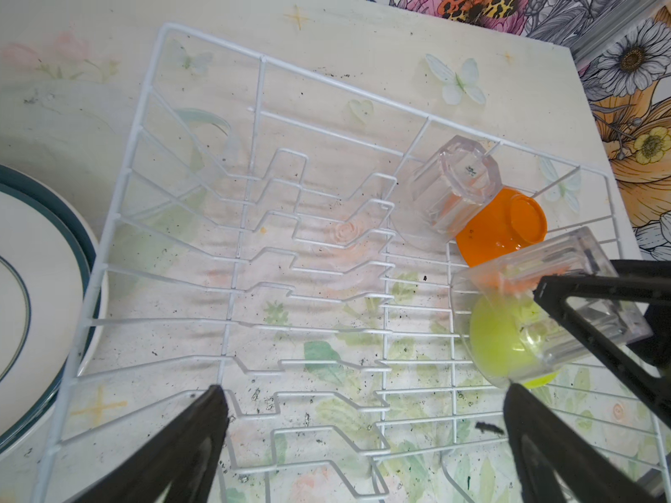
Distance from the jaw tips to the white teal-rimmed plate located at [35, 239] along the approach axis?
roughly 12.0 cm
To grab the white teal-rimmed plate located at [35, 239], do I steer left or right?
left
